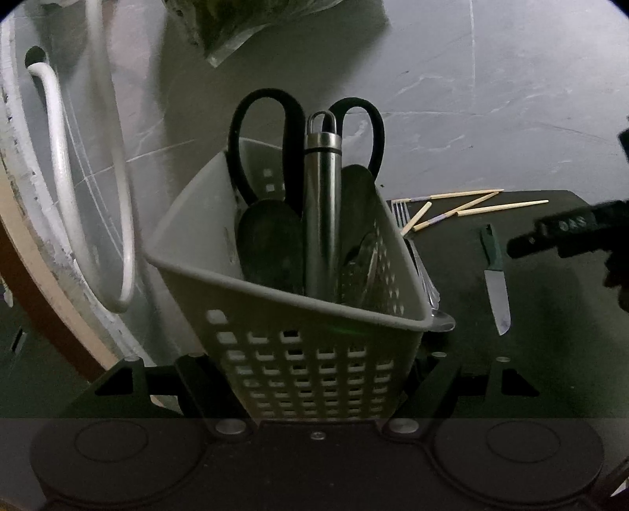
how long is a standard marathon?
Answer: about 42.2 kilometres
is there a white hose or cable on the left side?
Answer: yes, a white one loops down on the left.
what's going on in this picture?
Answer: a light-coloured basket with holes holds black-handled scissors and other kitchen tools, with a knife, forks and some thin wooden sticks on a dark surface beside it.
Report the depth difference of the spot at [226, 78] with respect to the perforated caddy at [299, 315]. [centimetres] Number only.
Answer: 22.2
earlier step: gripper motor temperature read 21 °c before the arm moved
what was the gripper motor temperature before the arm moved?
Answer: 21 °c
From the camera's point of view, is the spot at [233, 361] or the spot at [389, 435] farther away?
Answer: spot at [233, 361]
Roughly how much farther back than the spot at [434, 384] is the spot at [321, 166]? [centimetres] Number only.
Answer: 4.8
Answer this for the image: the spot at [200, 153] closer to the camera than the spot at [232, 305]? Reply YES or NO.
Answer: NO
